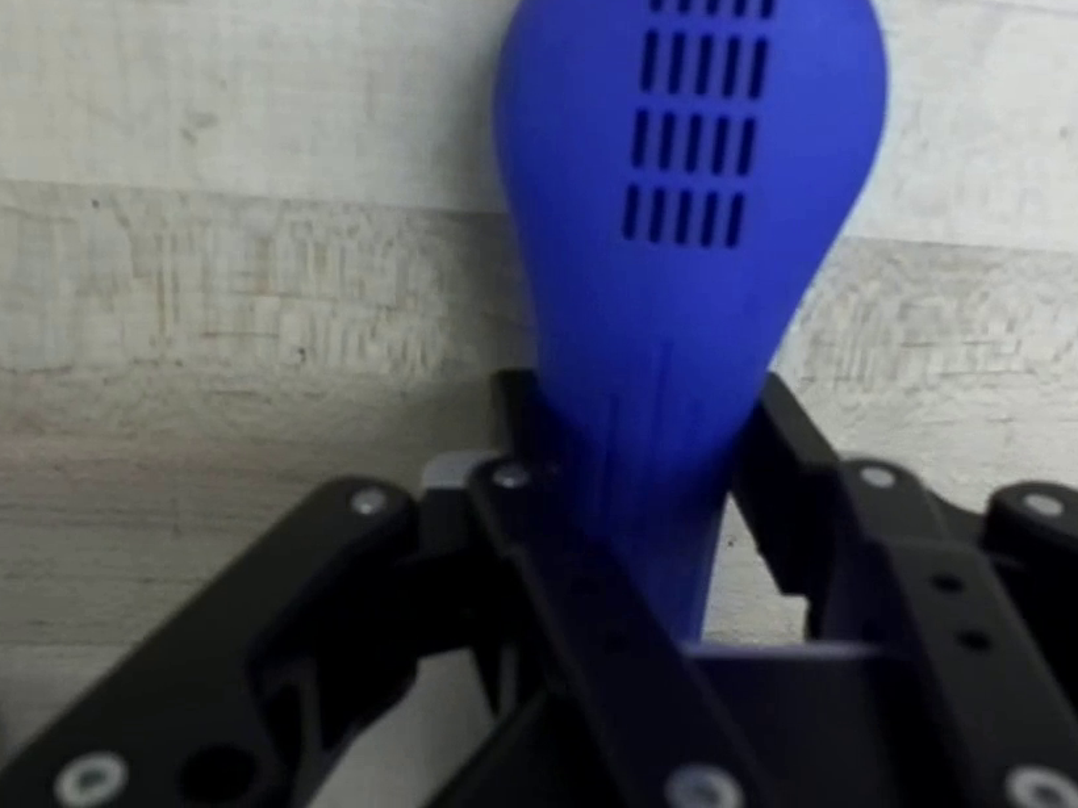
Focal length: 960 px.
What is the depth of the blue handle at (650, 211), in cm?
13.7
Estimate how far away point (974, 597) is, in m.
0.096
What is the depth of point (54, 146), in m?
0.160
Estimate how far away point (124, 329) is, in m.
0.172
